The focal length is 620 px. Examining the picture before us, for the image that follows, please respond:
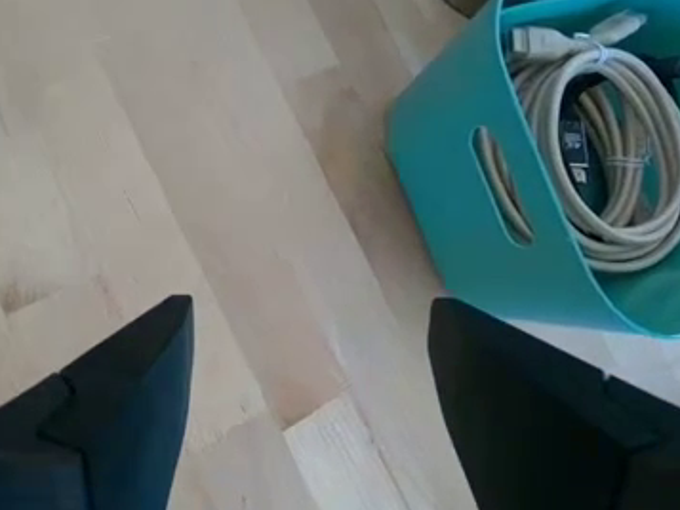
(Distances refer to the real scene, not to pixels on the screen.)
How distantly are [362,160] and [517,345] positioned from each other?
29.4 centimetres

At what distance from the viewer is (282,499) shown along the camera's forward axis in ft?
1.039

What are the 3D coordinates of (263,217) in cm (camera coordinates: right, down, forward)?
(-4.3, -2.0, 33.8)

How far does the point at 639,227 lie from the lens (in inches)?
15.61

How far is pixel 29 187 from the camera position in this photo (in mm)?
280

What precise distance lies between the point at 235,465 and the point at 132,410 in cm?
25.6

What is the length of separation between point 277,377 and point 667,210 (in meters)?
0.261

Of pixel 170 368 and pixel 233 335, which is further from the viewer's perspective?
pixel 233 335

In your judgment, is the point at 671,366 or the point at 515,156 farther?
the point at 671,366

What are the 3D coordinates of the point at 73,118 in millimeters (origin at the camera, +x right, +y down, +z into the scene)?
(-135, -69, 295)

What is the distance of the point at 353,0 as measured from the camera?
0.395 meters

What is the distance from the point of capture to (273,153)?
348 mm

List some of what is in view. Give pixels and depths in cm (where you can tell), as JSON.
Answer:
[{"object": "coiled beige cable", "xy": [606, 126]}, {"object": "green bin", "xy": [644, 181], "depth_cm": 44.0}]

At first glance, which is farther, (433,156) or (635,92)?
(635,92)

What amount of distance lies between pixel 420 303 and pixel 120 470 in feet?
1.048

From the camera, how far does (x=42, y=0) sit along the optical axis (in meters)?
0.297

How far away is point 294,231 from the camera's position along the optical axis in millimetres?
346

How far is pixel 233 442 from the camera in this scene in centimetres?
30.9
